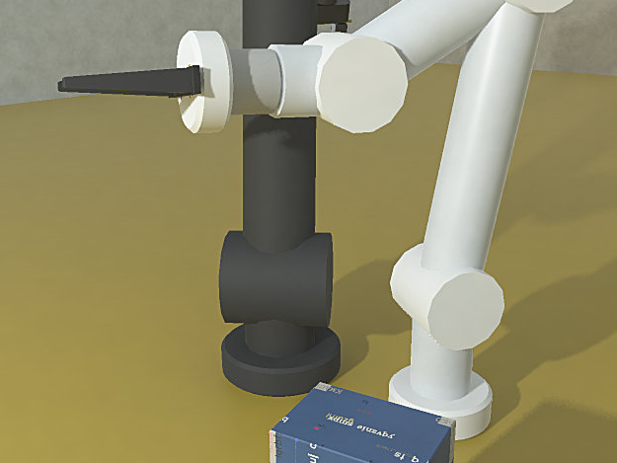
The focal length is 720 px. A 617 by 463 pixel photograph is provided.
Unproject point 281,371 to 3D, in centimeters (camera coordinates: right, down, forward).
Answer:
(-2.9, 15.3, 78.3)

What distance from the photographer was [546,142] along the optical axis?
6.758 ft

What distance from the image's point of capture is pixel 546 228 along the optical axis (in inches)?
52.61

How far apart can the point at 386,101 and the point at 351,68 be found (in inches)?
1.69

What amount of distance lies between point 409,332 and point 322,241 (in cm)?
23.0

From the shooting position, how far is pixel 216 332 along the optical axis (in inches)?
37.30

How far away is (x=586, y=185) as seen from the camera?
162.0 cm

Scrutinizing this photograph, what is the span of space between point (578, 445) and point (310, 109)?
421 millimetres

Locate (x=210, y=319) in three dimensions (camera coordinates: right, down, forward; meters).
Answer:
(-0.135, 0.121, 0.985)

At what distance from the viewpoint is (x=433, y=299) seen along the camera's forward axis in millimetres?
662

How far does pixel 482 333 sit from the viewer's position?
0.69 meters

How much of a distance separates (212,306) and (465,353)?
1.408 ft

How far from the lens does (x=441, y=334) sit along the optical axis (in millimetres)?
677

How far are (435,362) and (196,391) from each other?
0.28m

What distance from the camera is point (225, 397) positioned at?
79.6cm

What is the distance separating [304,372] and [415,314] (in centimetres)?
15.9

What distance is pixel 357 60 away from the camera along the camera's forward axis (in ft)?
1.95

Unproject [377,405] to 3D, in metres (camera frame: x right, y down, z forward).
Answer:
(0.045, 0.112, 0.464)
